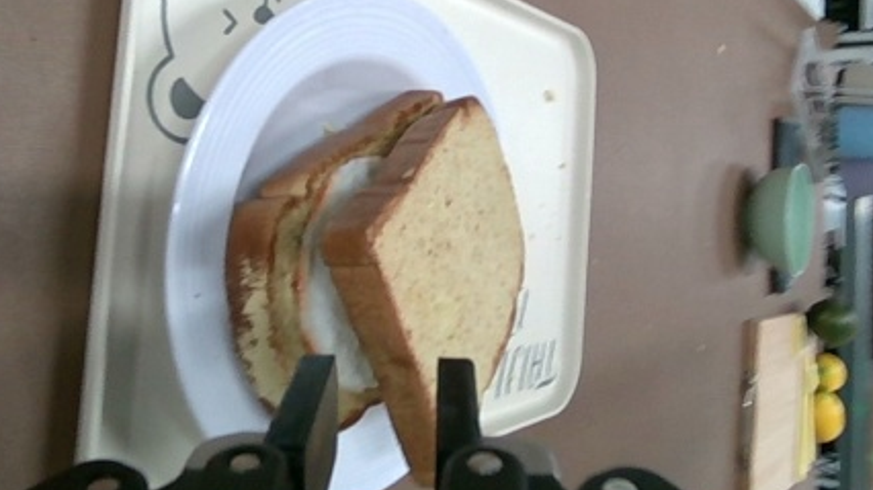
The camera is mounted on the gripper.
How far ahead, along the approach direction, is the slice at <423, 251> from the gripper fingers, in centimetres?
13.2 cm
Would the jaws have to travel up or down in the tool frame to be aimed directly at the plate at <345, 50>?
Up
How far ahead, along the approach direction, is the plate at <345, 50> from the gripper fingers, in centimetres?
18.5 cm
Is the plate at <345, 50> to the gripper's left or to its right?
Left
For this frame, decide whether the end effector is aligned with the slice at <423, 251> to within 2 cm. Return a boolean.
True
